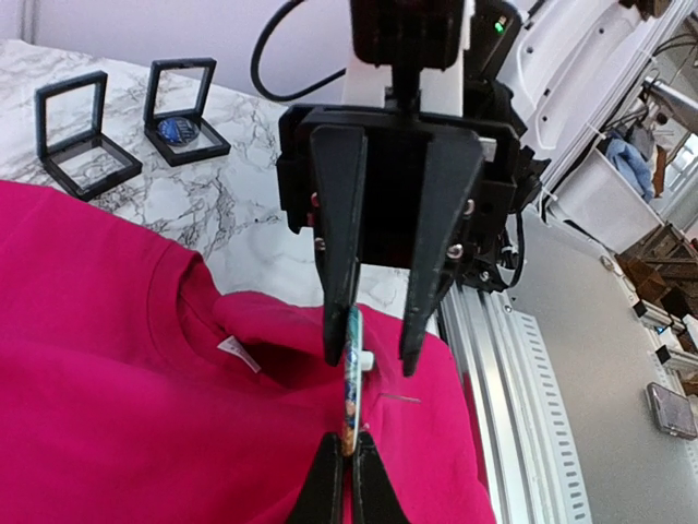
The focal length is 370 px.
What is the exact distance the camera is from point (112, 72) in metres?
0.392

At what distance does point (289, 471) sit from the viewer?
16.4 cm

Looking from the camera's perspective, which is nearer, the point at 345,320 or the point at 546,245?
the point at 345,320

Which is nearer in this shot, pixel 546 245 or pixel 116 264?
pixel 116 264

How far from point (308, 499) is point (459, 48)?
132mm

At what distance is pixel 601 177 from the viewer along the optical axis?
1.973ft

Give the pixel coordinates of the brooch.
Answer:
[351, 377]

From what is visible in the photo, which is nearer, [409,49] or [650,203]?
[409,49]

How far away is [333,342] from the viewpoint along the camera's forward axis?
97 mm

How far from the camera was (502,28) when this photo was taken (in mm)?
157

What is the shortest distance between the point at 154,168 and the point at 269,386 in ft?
0.739

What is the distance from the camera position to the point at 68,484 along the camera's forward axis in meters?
0.122

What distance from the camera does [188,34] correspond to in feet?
1.533

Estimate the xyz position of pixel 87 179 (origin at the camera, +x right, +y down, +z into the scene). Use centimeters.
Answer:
(-22.0, -6.5, 26.0)

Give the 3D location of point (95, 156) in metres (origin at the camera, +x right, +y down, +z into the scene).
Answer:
(-0.229, -0.091, 0.279)

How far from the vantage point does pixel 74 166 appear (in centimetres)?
26.2

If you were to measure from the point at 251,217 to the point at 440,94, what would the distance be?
209 mm

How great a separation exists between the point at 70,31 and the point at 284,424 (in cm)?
69.1
